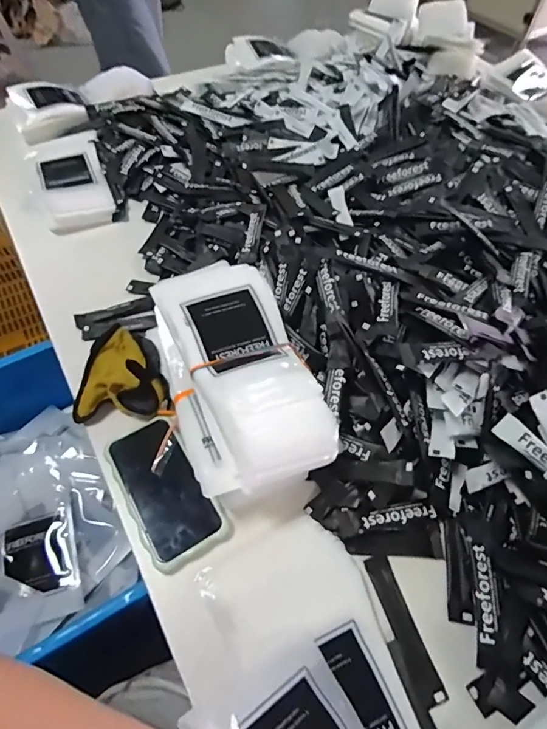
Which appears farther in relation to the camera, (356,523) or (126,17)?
(126,17)

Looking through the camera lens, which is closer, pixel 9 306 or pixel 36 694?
pixel 36 694

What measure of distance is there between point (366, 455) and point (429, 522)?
0.320 feet

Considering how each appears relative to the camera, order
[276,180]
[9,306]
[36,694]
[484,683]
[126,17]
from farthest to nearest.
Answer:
[9,306] > [126,17] > [276,180] > [484,683] > [36,694]

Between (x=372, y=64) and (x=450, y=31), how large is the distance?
0.37 meters

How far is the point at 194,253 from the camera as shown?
2.054 feet

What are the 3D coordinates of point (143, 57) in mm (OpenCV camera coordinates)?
(-434, -1023, 1452)

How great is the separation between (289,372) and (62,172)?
603mm

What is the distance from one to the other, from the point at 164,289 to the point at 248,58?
0.82 metres

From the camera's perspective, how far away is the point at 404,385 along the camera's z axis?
1.561 feet

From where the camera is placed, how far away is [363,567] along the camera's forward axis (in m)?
0.42

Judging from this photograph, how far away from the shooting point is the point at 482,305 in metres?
0.51

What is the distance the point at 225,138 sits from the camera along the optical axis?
0.78 meters

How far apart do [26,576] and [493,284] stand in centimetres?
70.1

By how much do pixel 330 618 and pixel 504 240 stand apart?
506 millimetres

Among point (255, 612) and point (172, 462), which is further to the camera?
point (172, 462)

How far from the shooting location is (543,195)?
590 millimetres

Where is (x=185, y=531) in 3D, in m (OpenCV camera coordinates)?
(-0.086, 0.165, 0.429)

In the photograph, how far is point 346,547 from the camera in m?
0.43

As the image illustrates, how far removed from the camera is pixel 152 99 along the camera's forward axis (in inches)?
33.95

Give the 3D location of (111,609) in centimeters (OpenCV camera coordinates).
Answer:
(-18.0, 27.2, 48.4)

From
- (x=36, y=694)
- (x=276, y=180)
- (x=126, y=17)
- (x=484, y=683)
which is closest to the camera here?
(x=36, y=694)

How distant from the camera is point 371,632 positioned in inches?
15.19
